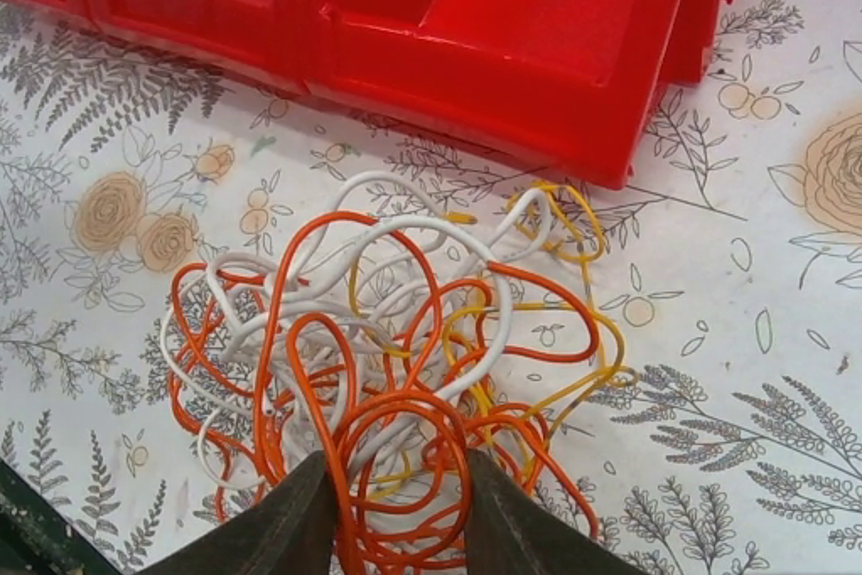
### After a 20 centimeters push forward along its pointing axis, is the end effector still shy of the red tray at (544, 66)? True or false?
False

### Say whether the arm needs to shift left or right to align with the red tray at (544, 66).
Should be right.

